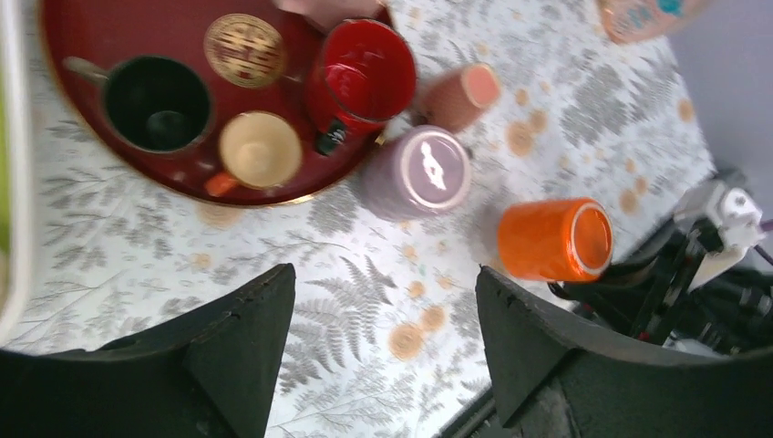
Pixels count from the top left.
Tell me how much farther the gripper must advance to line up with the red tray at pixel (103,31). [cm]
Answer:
25.2 centimetres from the fingertips.
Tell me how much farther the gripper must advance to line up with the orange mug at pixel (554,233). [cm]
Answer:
15.0 centimetres from the fingertips.
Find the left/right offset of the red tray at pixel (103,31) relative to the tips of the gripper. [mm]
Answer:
About 239 millimetres left, I think.
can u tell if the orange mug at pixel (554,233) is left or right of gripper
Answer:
The orange mug at pixel (554,233)? right.
